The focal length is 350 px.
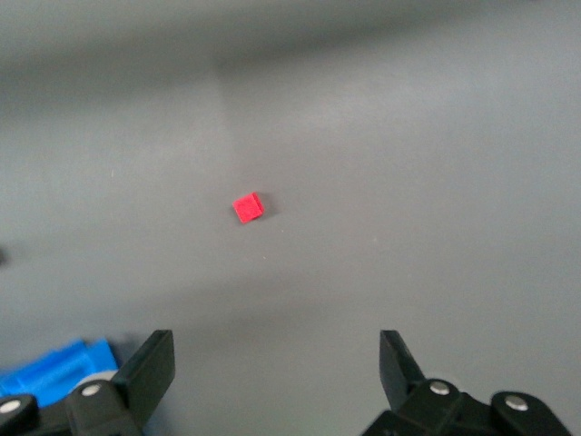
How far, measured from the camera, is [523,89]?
1.806 feet

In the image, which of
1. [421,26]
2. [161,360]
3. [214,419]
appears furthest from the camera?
[214,419]

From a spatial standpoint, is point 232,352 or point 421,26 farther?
point 232,352

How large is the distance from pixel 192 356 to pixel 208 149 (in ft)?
1.207

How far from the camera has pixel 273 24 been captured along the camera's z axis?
21.65 inches

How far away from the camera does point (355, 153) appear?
57.3cm

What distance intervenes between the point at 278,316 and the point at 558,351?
49.7 cm

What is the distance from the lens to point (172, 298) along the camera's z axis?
61.8 cm

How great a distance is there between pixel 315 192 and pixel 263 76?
203 millimetres

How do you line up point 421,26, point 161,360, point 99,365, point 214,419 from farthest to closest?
point 214,419 → point 99,365 → point 421,26 → point 161,360

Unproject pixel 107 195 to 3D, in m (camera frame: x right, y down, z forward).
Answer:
(-0.316, -0.040, 0.596)

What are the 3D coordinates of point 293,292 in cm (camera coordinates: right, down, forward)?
(0.1, 12.7, 60.9)

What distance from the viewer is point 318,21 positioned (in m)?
0.547

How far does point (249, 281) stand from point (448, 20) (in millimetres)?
528

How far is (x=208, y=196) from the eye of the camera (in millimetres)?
591

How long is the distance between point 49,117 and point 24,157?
0.273ft

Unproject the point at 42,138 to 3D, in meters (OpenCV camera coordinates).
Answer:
(-0.422, -0.136, 0.586)

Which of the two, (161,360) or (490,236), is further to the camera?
(490,236)

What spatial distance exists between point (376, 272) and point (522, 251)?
249 millimetres

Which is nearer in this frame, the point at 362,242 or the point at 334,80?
the point at 334,80

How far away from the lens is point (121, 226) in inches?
23.73

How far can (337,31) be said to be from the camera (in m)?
0.548

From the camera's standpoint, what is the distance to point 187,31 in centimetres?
55.5
